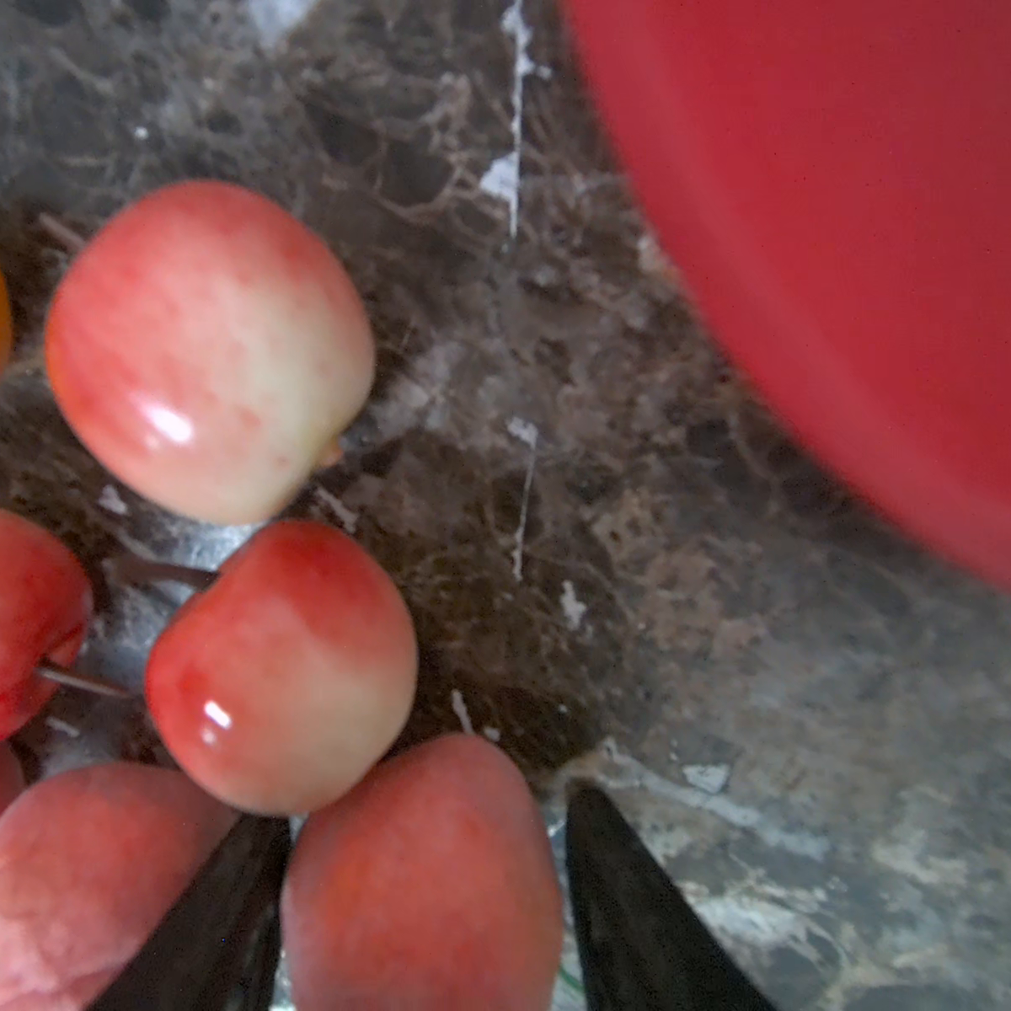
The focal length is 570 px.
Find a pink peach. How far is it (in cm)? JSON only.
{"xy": [421, 875], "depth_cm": 7.1}
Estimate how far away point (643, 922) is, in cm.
6.7
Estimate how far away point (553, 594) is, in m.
0.091
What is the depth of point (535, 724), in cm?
9.8
